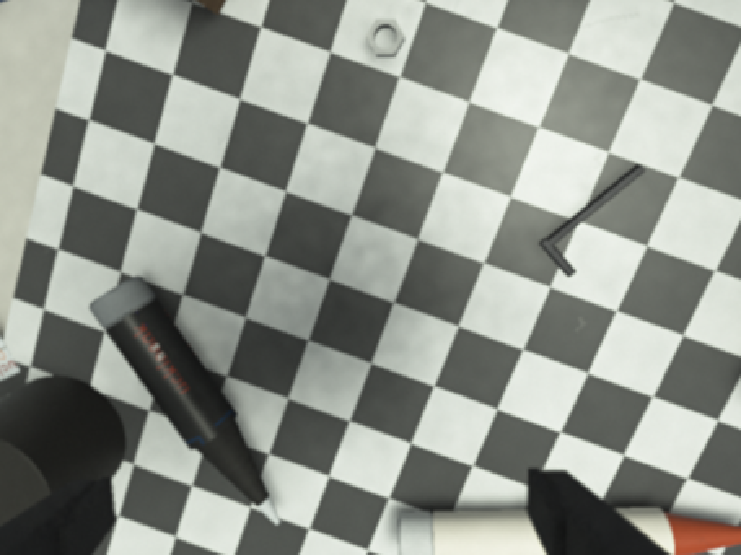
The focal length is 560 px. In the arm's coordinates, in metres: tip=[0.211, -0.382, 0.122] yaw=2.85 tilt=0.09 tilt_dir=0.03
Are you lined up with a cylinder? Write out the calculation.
Cylinder: at (10, 459)
Spot straight below the gripper: (364, 341)
Offset right in the picture ≈ -0.095 m
Offset up in the picture ≈ -0.021 m
Picture right, in the arm's axes = (cos(yaw), sin(yaw)) = (cos(2.85), sin(2.85)) = (-0.958, 0.287)
Picture up, in the arm's axes = (-sin(yaw), cos(yaw)) = (-0.287, -0.958)
Move = offset right × picture right + offset up × picture up = -0.095 × (-0.958, 0.287) + (-0.021) × (-0.287, -0.958) = (0.097, -0.007) m
Goal = tip + move = (0.211, -0.382) + (0.097, -0.007) = (0.308, -0.389) m
Length of the move = √(0.097² + (-0.007)²) = 0.097 m
Lined up (within 0.02 m)? 0.097 ≥ 0.02, so no
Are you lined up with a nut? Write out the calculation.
Nut: at (373, 33)
Spot straight below the gripper: (364, 341)
Offset right in the picture ≈ 0.005 m
Offset up in the picture ≈ 0.094 m
Picture right, in the arm's axes = (cos(yaw), sin(yaw)) = (cos(2.85), sin(2.85)) = (-0.958, 0.287)
Picture up, in the arm's axes = (-sin(yaw), cos(yaw)) = (-0.287, -0.958)
Move = offset right × picture right + offset up × picture up = 0.005 × (-0.958, 0.287) + 0.094 × (-0.287, -0.958) = (-0.032, -0.089) m
Goal = tip + move = (0.211, -0.382) + (-0.032, -0.089) = (0.179, -0.471) m
Length of the move = √((-0.032)² + (-0.089)²) = 0.095 m
Lined up (within 0.02 m)? 0.095 ≥ 0.02, so no
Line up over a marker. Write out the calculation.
Marker: at (179, 384)
Spot straight below the gripper: (364, 341)
Offset right in the picture ≈ -0.055 m
Offset up in the picture ≈ -0.008 m
Picture right, in the arm's axes = (cos(yaw), sin(yaw)) = (cos(2.85), sin(2.85)) = (-0.958, 0.287)
Picture up, in the arm's axes = (-sin(yaw), cos(yaw)) = (-0.287, -0.958)
Move = offset right × picture right + offset up × picture up = -0.055 × (-0.958, 0.287) + (-0.008) × (-0.287, -0.958) = (0.055, -0.008) m
Goal = tip + move = (0.211, -0.382) + (0.055, -0.008) = (0.266, -0.390) m
Length of the move = √(0.055² + (-0.008)²) = 0.056 m
Lined up to begin with (within 0.02 m)? 0.056 ≥ 0.02, so no
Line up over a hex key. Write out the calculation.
Hex key: at (583, 215)
Spot straight below the gripper: (364, 341)
Offset right in the picture ≈ 0.067 m
Offset up in the picture ≈ 0.041 m
Picture right, in the arm's axes = (cos(yaw), sin(yaw)) = (cos(2.85), sin(2.85)) = (-0.958, 0.287)
Picture up, in the arm's axes = (-sin(yaw), cos(yaw)) = (-0.287, -0.958)
Move = offset right × picture right + offset up × picture up = 0.067 × (-0.958, 0.287) + 0.041 × (-0.287, -0.958) = (-0.076, -0.020) m
Goal = tip + move = (0.211, -0.382) + (-0.076, -0.020) = (0.135, -0.402) m
Length of the move = √((-0.076)² + (-0.020)²) = 0.079 m
Lined up to begin with (within 0.02 m)? 0.079 ≥ 0.02, so no
